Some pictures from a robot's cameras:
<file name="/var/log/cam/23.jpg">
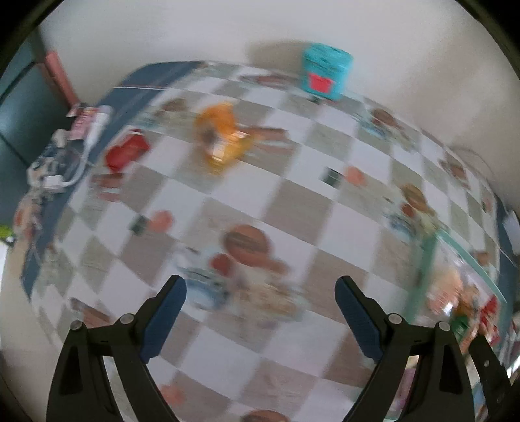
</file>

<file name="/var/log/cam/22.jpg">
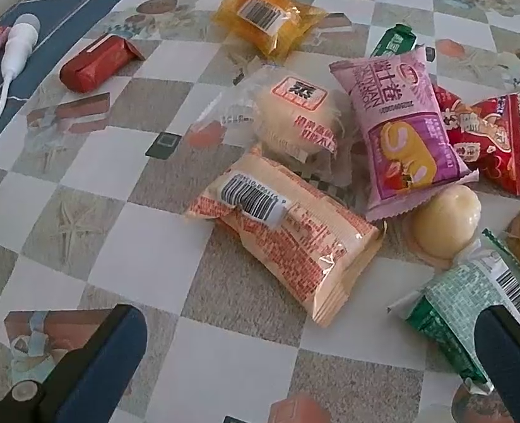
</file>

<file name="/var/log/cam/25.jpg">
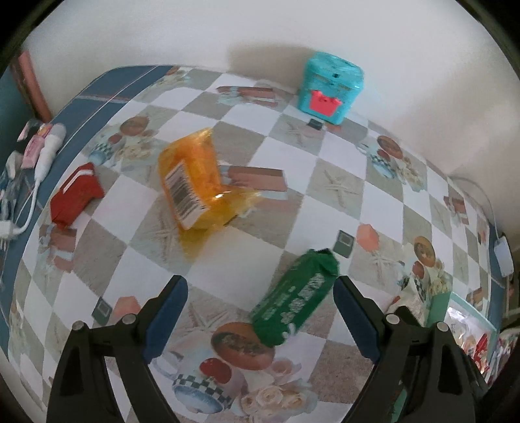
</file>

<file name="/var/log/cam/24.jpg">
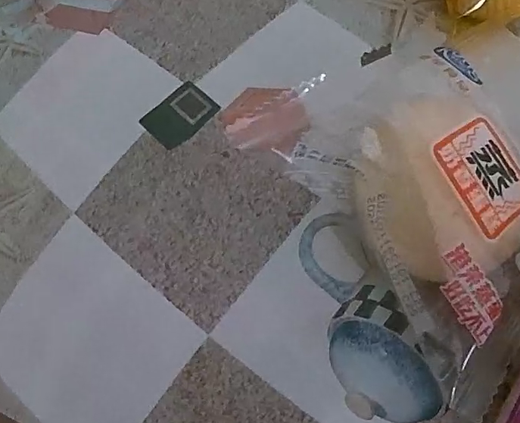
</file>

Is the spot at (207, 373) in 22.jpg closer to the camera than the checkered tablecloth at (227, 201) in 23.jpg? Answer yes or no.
yes

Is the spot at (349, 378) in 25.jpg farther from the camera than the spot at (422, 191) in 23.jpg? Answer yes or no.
no

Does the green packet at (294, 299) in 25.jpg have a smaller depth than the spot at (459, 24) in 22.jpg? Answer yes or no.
yes

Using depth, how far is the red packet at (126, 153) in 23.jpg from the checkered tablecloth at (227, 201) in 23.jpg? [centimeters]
17.7 cm

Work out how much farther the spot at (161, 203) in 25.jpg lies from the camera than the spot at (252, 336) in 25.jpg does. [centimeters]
3.5 cm

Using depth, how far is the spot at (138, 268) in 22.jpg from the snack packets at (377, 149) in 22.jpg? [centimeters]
15.4 cm

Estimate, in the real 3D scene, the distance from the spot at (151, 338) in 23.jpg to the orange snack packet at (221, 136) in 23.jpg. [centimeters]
19.7 cm

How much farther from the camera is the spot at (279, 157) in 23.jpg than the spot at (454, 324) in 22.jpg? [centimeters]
8.4 cm

